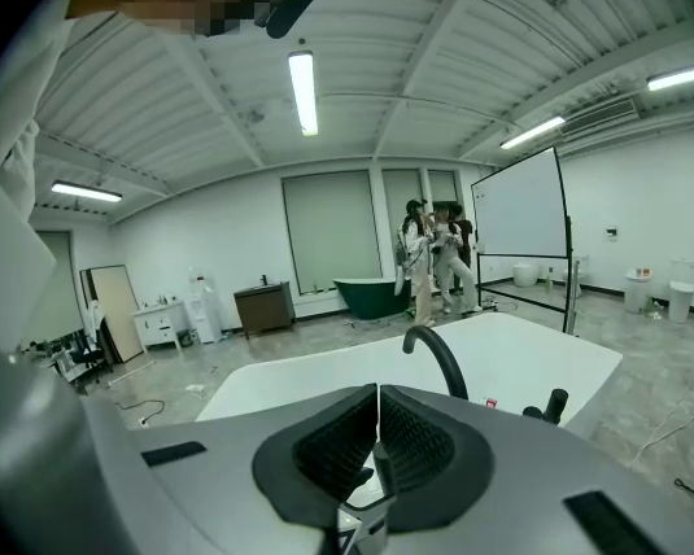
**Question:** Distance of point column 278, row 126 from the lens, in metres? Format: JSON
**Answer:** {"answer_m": 2.85}

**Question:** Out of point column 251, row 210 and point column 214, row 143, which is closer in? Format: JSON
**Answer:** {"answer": "point column 214, row 143"}

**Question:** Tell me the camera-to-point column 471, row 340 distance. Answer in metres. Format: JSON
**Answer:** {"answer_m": 0.99}

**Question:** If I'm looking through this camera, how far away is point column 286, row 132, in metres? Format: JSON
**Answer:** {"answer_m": 3.07}

